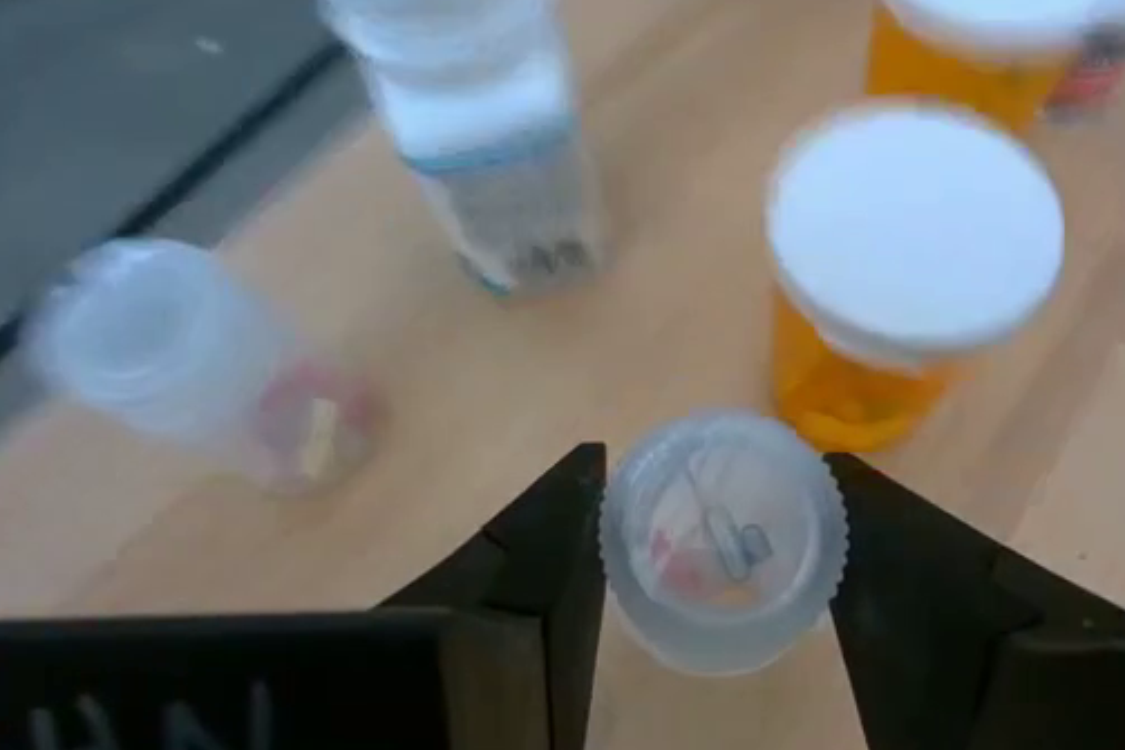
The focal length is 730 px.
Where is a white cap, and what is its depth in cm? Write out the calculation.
Position in the image: (913, 204)
Edges: (773, 252), (1057, 202)
Apparent size = sqrt((1057 - 773)^2 + (252 - 202)^2) = 288 px
Actual size ≈ 4.5 cm
Depth = focal length * actual size / apparent size = 730 * 4.5 / 288 = 11.4 cm
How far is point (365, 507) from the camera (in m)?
0.166
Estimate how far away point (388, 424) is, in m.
0.175
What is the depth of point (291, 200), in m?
0.208
